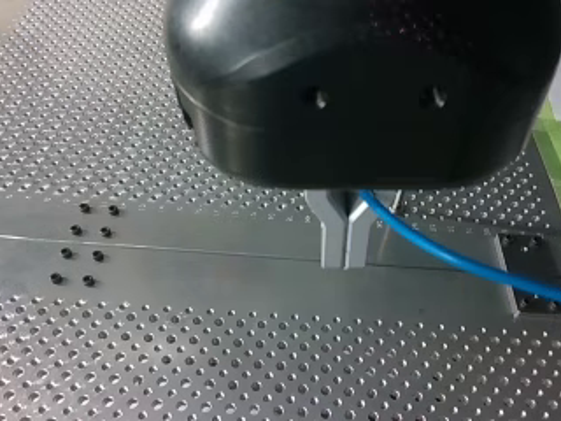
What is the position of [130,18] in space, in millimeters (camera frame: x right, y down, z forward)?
(-227, -292, 836)

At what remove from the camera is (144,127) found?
67.2 centimetres

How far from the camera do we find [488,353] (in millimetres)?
482

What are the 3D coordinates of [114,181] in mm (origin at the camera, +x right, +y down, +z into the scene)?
(-185, -32, 608)

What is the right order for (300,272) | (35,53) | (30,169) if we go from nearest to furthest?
(300,272) → (30,169) → (35,53)

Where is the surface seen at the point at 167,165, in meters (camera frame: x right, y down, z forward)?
(-0.131, -0.052, 0.628)

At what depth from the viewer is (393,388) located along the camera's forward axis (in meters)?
0.457

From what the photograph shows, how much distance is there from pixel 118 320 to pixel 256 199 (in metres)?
0.198

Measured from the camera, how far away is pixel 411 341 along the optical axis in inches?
19.22

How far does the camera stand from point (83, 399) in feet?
1.465

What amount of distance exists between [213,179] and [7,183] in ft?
0.721

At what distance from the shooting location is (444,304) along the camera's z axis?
516mm

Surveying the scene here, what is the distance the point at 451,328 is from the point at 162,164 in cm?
36.8

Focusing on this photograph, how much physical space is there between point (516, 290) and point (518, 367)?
85 millimetres

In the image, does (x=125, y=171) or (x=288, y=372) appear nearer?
(x=288, y=372)

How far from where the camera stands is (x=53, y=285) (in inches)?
20.28

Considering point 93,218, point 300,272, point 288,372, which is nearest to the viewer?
point 288,372

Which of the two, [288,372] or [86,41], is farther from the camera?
[86,41]

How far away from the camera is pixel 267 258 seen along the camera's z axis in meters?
0.545

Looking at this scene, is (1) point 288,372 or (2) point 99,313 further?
(2) point 99,313

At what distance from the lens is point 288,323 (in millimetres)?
496

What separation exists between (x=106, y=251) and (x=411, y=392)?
32.3cm

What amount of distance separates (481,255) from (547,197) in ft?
0.444
